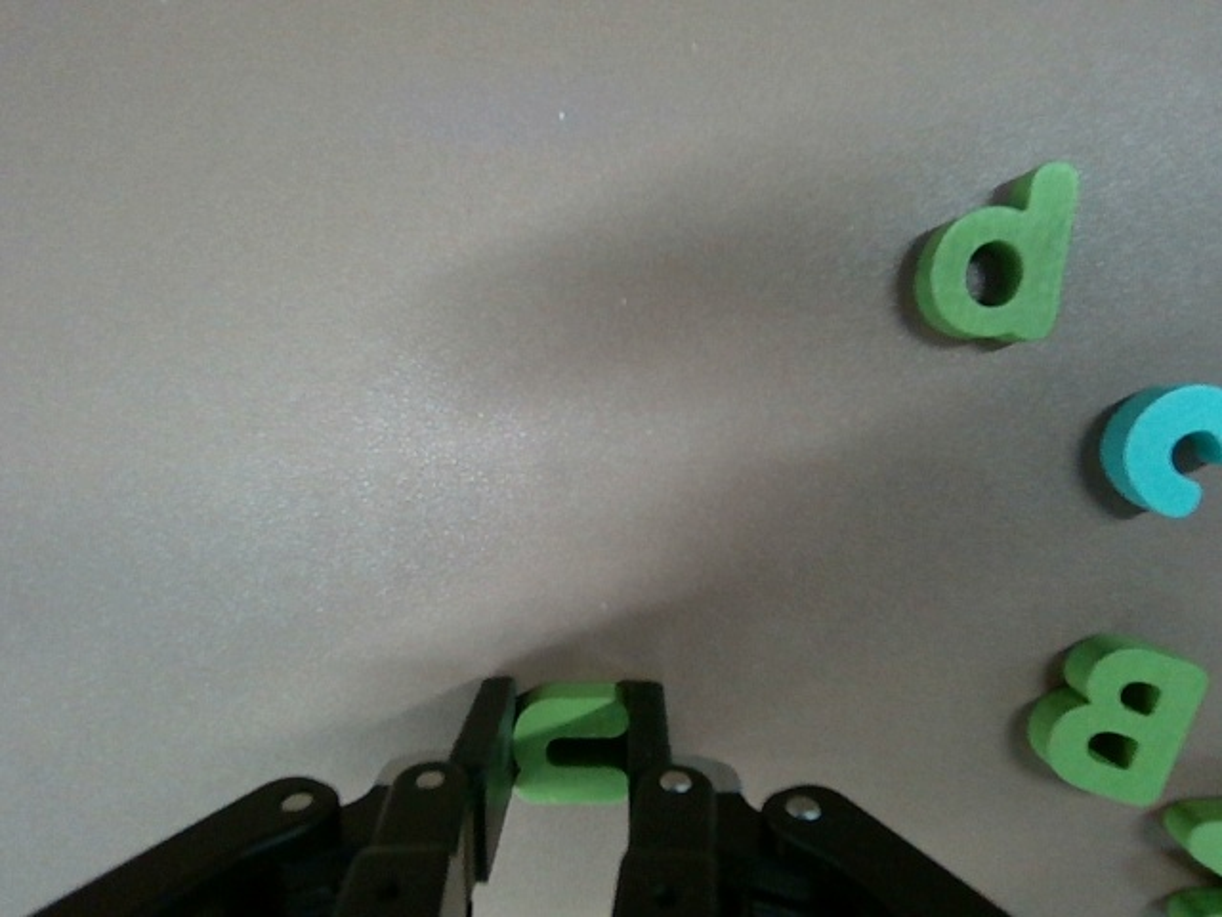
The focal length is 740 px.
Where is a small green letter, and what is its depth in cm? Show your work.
Position in the image: (1110, 730)
Edges: (1083, 787), (1142, 644)
Apparent span = √((1142 - 1083)² + (787 - 644)²) = 155 px
Real span ≈ 3.1 cm
Distance from the camera = focal length · real span / apparent span = 740 · 3.1 / 155 = 14.8 cm
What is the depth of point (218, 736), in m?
0.160
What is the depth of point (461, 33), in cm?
14.1
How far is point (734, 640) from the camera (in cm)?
15.4
